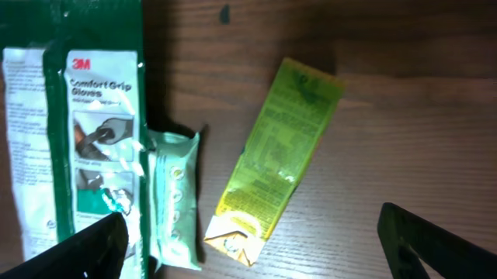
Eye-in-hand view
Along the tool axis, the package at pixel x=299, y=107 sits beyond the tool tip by 72 millimeters.
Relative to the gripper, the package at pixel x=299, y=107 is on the right.
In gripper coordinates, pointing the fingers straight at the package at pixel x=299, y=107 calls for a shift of 31 millimeters right and 26 millimeters up.
